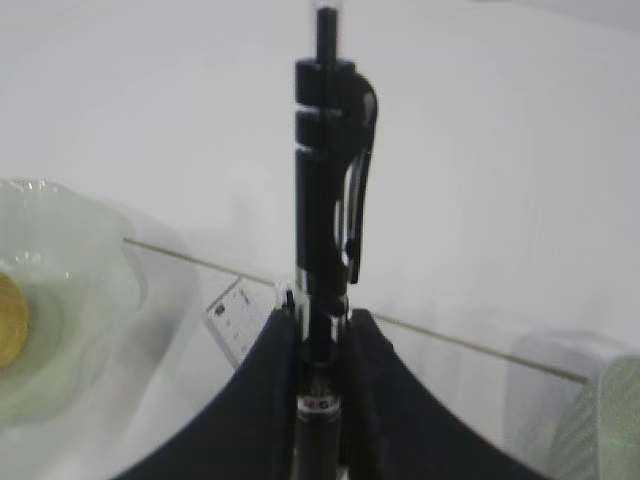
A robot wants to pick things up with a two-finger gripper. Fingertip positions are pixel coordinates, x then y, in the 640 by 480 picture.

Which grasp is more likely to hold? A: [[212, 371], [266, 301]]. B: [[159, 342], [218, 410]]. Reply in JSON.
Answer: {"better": "A", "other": "misses"}

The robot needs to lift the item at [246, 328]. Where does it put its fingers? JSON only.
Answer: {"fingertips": [[193, 370], [268, 290]]}

